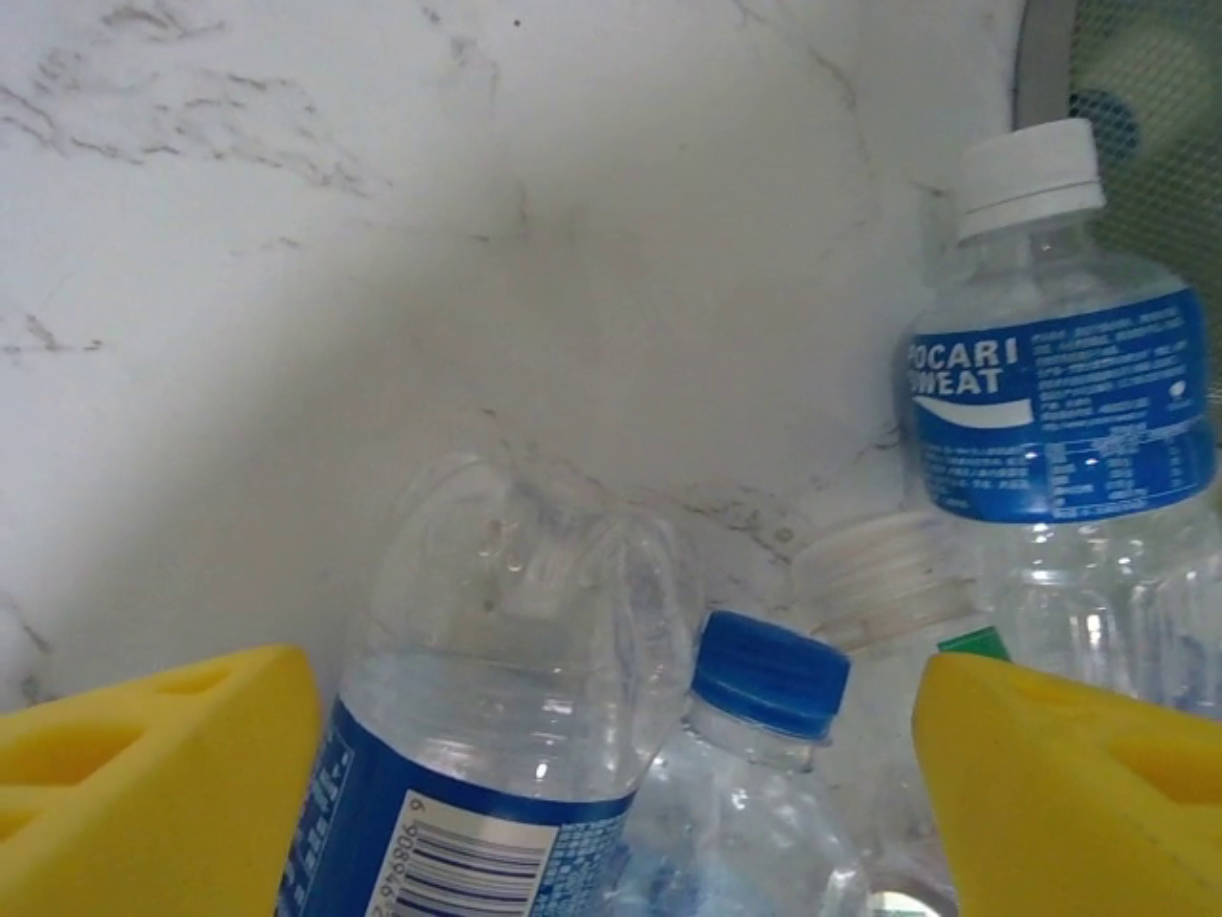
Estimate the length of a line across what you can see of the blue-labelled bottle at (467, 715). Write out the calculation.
True size ≈ 5.6 cm
Edges: (344, 673), (642, 776)
Size in the image = √((642 - 344)² + (776 - 673)²) = 315 px
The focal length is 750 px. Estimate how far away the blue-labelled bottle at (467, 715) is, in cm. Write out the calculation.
Depth = focal length · true size / size in the image = 750 · 5.6 / 315 = 13.3 cm
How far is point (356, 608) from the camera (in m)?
0.157
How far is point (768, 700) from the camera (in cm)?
15.5
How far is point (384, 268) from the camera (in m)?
0.156
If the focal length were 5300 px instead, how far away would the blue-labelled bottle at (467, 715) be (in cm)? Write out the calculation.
Depth = focal length · true size / size in the image = 5300 · 5.6 / 315 = 94.2 cm
